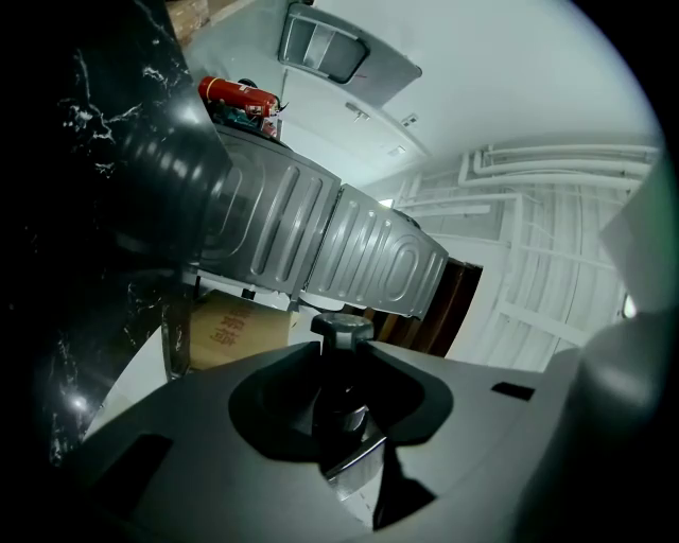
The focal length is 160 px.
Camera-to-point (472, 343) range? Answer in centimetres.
around 109.0 centimeters
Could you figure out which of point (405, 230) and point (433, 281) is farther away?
point (433, 281)
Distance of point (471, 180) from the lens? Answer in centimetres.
around 134.6 centimeters
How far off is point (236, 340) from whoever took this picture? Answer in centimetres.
around 47.2 centimeters
